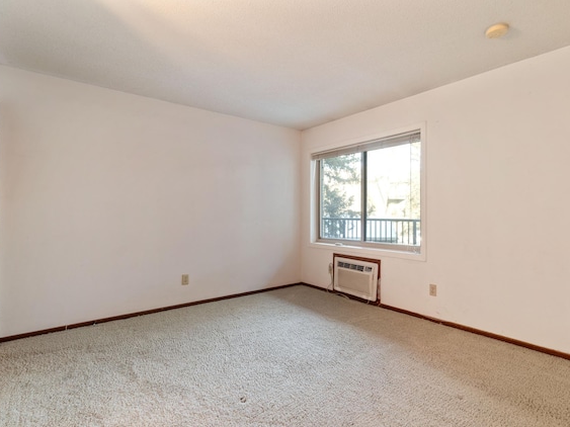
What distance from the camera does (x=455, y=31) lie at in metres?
2.12

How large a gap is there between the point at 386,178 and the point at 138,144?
9.20ft

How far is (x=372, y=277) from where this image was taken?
361cm

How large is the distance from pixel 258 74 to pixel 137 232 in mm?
2046

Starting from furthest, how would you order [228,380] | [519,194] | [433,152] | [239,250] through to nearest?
[239,250] → [433,152] → [519,194] → [228,380]

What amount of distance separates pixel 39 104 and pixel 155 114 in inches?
38.9

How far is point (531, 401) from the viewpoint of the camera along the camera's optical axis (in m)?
1.75

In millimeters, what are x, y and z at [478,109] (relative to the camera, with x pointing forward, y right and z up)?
(2764, 1744, 936)

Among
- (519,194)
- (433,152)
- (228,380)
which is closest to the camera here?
(228,380)

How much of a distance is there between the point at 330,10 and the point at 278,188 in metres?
2.77

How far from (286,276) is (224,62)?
2993mm

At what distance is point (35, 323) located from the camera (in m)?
2.85

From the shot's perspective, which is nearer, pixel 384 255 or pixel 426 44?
pixel 426 44

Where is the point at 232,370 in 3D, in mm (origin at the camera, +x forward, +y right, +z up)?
(2155, -359, -1078)

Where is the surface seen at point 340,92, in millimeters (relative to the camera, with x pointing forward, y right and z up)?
(3227, 580, 1256)

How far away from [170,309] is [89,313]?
77cm

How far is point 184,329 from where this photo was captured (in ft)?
9.63

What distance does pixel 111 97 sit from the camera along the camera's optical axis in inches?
127

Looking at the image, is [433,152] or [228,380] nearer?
[228,380]

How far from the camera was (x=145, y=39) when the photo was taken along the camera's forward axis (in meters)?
2.29

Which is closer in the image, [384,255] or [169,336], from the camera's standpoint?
[169,336]

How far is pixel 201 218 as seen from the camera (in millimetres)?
3817

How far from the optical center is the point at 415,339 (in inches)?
104
